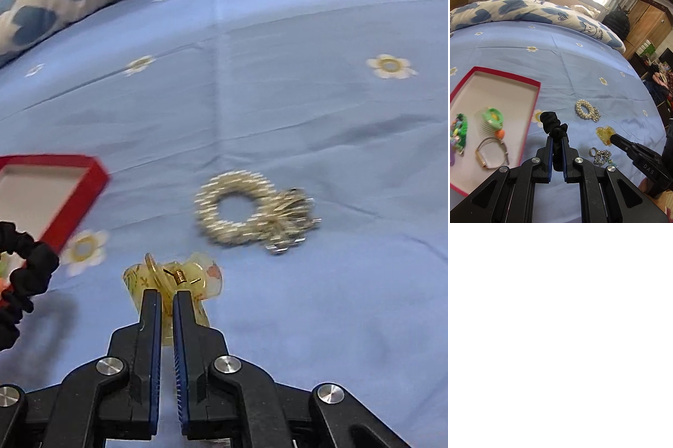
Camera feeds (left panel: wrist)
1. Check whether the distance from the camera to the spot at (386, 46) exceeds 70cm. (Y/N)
N.
